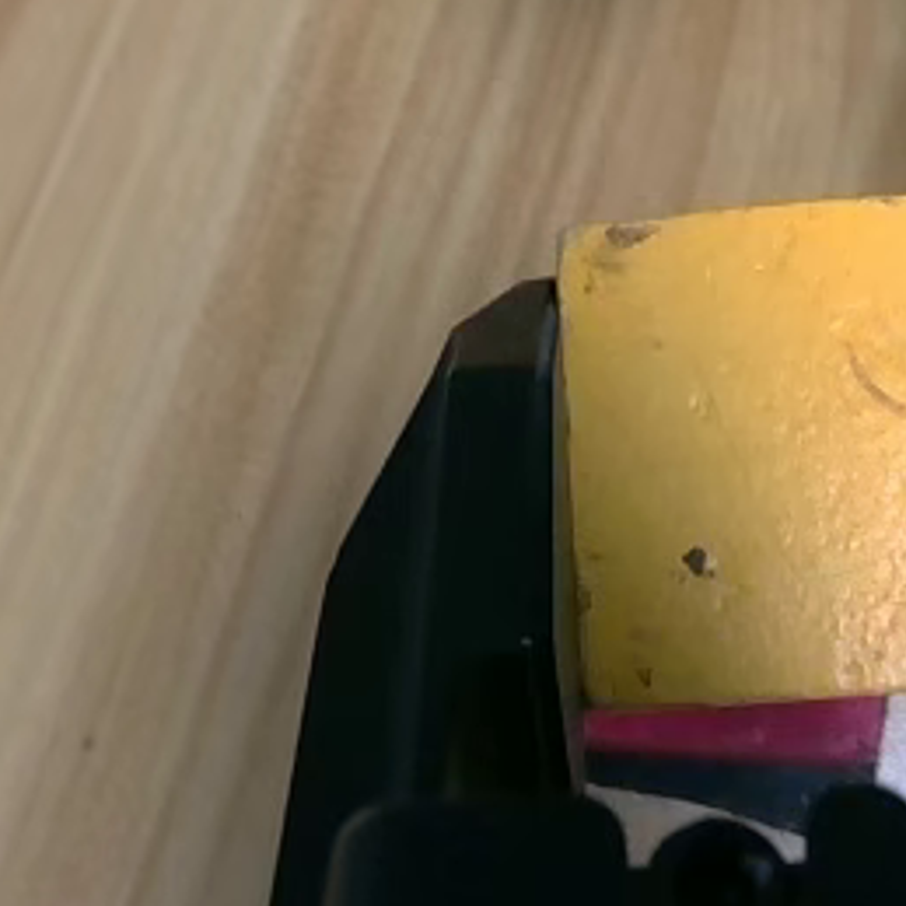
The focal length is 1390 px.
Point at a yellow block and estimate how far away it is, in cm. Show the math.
Location: (795, 397)
Edge pixels: (781, 209), (824, 697)
Span in the image = sqrt((824 - 781)**2 + (697 - 209)**2) = 490 px
Real span ~ 4.2 cm
Depth = focal length * real span / span in the image = 1390 * 4.2 / 490 = 11.9 cm
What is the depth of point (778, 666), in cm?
11.2
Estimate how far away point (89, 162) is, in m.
0.260
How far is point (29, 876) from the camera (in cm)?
21.5
